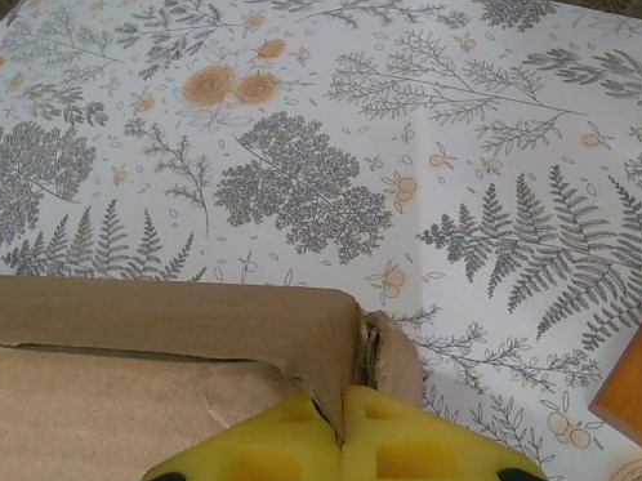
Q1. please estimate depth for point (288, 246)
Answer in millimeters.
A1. ~304 millimeters

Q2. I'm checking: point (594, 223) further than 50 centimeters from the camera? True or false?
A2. false

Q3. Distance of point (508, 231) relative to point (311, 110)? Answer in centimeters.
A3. ~15.6 centimeters

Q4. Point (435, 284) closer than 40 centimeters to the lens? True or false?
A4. true

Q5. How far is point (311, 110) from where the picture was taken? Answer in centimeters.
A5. ~34.5 centimeters

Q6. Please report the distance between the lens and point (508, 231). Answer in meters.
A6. ~0.274 meters

